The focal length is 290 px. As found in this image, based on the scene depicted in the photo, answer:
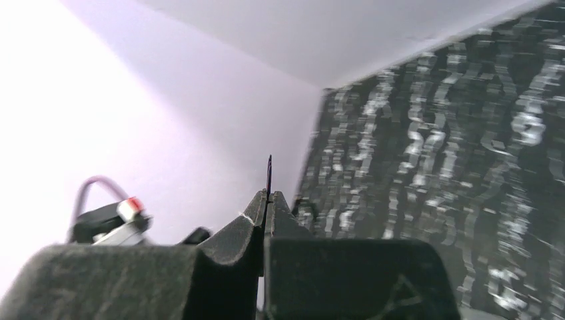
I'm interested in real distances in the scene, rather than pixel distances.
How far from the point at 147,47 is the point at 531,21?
753 mm

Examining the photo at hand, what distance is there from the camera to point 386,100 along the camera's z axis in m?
0.611

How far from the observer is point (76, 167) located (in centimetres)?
64.4

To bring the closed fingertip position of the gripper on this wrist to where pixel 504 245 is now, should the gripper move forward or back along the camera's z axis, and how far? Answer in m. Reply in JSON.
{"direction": "forward", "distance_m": 0.182}

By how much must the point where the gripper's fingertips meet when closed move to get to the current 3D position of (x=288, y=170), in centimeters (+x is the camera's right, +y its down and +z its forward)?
(2.5, 0.4, 70.8)

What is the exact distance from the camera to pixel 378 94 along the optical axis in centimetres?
64.3

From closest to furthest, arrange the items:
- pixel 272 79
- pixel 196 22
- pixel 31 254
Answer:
pixel 31 254, pixel 196 22, pixel 272 79

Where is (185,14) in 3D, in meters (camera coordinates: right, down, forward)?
(-0.240, -0.366, 0.707)

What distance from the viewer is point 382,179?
54.5 cm

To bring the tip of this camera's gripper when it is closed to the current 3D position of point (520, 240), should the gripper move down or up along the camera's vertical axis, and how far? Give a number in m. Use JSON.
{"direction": "down", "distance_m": 0.069}

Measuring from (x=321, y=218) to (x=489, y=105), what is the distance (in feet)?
1.334

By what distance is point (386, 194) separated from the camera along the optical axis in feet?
1.720

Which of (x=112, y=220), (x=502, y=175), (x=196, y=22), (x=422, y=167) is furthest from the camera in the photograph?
(x=196, y=22)

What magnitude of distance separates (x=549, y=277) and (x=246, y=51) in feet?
2.516

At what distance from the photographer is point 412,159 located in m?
0.497

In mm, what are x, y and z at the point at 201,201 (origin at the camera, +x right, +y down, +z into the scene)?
(-213, 101, 754)

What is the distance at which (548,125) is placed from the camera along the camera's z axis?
1.084ft

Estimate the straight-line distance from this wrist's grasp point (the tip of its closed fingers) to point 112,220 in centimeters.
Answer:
25.2

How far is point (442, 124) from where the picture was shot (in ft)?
1.519

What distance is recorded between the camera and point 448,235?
0.395m

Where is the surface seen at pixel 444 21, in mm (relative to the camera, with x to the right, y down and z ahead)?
(280, -244, 495)

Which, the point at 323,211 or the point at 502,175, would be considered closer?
the point at 502,175

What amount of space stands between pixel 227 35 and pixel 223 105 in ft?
0.592

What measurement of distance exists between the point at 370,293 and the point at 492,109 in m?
0.469

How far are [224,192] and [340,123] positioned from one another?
357mm

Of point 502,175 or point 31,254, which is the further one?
point 31,254

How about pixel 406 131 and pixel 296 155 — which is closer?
pixel 406 131
